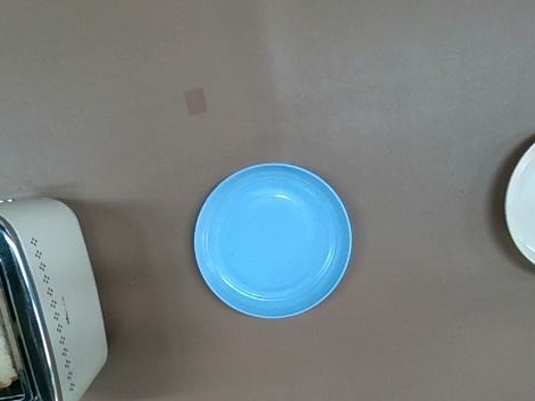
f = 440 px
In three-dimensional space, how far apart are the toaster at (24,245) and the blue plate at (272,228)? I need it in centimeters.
around 29.6cm
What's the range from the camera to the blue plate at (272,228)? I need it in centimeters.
around 57.1cm
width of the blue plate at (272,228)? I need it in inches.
around 7.9in
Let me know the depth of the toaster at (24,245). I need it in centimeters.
around 42.0cm
